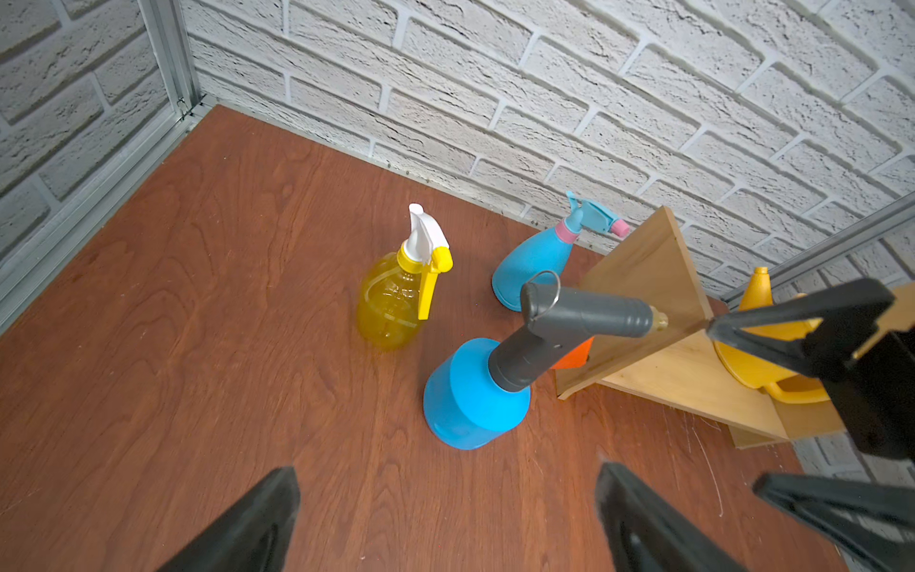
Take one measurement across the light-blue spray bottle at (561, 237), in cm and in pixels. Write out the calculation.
Physical span ≈ 19.3 cm
Endpoints: (492, 287), (605, 207)
Apparent span = √((605 - 492)² + (287 - 207)²) = 138 px
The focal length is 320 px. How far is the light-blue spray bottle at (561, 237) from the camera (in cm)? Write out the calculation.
Depth = focal length × physical span / apparent span = 320 × 19.3 / 138 = 44.8 cm
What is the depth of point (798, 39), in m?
0.415
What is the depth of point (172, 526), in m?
0.264
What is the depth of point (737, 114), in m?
0.489
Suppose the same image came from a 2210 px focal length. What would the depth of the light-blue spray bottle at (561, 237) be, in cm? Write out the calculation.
Depth = focal length × physical span / apparent span = 2210 × 19.3 / 138 = 309.1 cm
